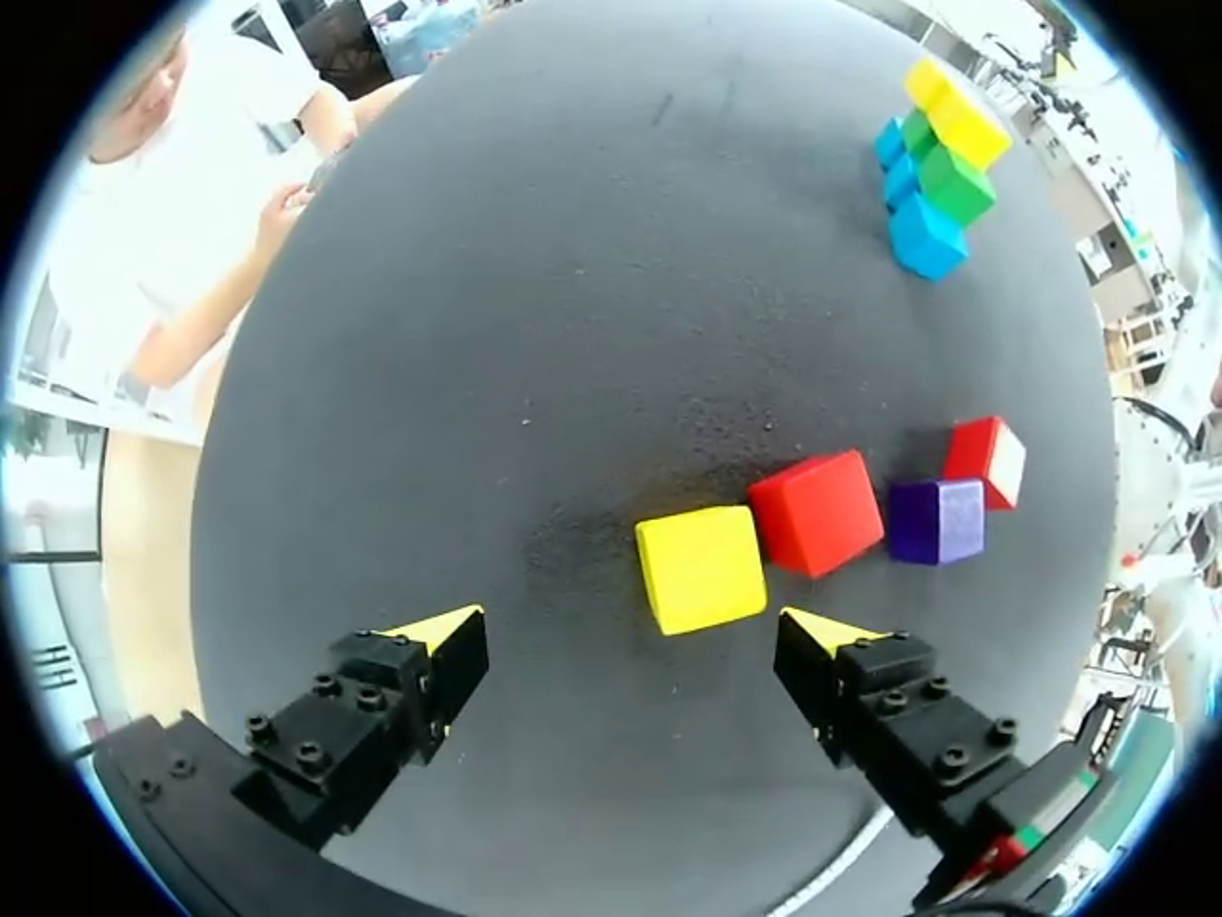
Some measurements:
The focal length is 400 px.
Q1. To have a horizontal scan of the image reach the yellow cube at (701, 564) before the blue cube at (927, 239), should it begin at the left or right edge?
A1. left

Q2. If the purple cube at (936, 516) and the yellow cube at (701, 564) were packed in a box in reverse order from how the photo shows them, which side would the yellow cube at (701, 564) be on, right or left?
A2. right

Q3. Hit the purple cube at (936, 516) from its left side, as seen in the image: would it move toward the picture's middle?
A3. no

